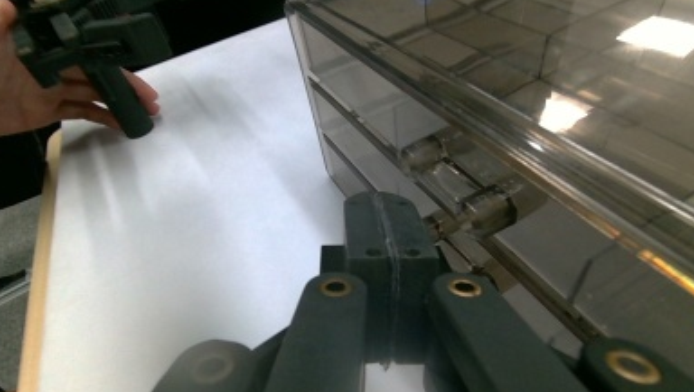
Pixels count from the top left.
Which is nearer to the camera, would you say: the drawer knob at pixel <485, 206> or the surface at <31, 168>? The drawer knob at pixel <485, 206>
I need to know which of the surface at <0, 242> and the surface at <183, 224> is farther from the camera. The surface at <0, 242>
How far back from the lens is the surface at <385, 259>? 7.8 centimetres
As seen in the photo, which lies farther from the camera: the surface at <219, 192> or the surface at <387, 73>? The surface at <219, 192>
